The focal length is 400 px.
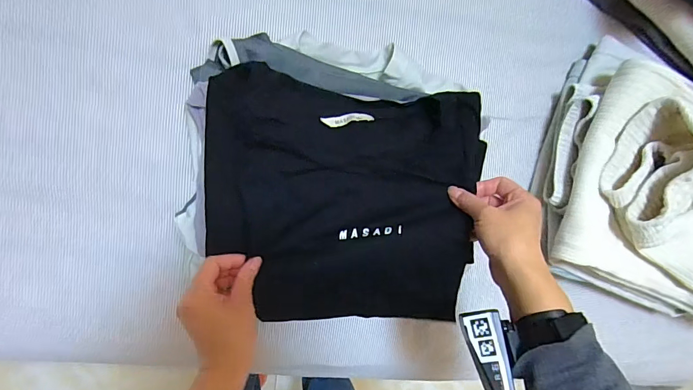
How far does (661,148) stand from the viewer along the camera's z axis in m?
0.466

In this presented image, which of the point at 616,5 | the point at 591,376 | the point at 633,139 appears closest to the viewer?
the point at 591,376

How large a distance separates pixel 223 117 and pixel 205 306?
18.1cm

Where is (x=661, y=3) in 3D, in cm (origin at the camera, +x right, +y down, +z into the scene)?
(39.8, -24.2, 50.5)

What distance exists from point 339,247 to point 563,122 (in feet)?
1.066

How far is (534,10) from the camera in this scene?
528 millimetres

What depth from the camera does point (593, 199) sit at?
0.465 meters

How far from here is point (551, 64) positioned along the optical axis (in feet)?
1.805

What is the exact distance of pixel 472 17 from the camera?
517 mm

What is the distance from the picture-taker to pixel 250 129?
0.395 metres

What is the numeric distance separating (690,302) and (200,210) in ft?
2.058

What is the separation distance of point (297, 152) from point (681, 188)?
1.365 ft

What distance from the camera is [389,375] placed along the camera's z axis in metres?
0.567

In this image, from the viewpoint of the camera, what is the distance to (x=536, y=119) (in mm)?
537

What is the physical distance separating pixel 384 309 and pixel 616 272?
294 mm

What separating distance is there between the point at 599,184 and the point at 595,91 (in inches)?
5.24

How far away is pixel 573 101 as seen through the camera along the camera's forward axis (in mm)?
497

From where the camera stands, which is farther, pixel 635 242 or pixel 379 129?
pixel 635 242

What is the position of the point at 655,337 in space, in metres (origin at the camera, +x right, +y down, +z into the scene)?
(0.488, 0.224, 0.630)

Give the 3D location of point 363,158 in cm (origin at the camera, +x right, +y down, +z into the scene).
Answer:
(1.7, -3.7, 41.2)

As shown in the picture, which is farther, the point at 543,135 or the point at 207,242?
the point at 543,135

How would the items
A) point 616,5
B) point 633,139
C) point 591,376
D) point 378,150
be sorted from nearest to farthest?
1. point 591,376
2. point 378,150
3. point 633,139
4. point 616,5
